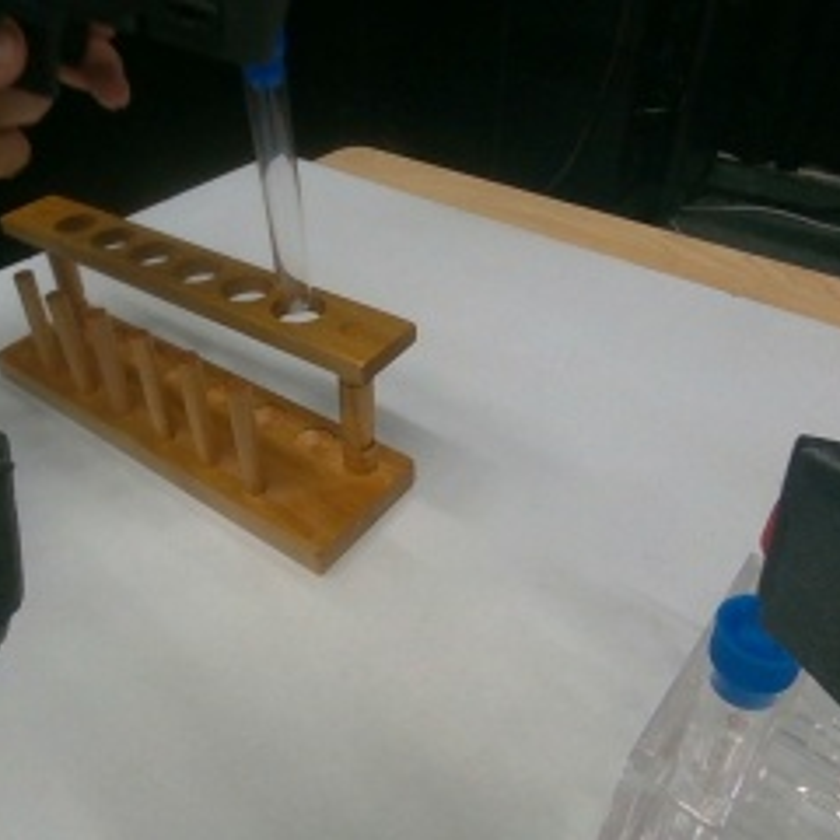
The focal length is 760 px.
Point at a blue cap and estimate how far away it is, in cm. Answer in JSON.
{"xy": [757, 670], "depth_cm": 14.3}
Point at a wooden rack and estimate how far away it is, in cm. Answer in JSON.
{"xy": [292, 470], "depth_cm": 33.7}
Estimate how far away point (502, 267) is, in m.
0.49
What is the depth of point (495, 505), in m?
0.33
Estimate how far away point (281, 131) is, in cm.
26.3
